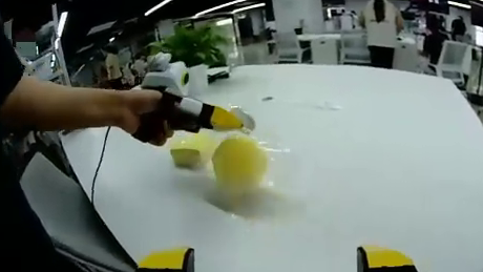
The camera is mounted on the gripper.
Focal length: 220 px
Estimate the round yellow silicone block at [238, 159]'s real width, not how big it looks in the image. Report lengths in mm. 81 millimetres.
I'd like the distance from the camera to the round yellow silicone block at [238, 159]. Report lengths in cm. 31.6 centimetres.
